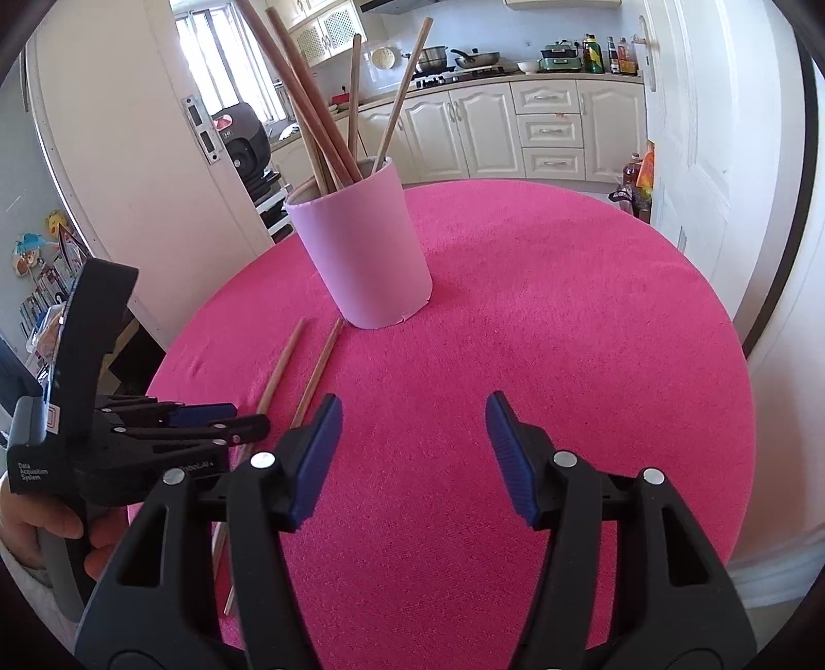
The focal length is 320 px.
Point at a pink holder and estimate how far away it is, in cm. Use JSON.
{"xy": [359, 238], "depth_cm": 19.1}
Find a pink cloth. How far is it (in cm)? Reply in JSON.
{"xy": [562, 303], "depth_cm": 20.5}
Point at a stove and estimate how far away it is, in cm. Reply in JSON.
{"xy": [451, 75], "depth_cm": 169.1}
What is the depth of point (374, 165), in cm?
20.8
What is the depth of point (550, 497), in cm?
6.6
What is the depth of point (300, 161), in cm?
176.3
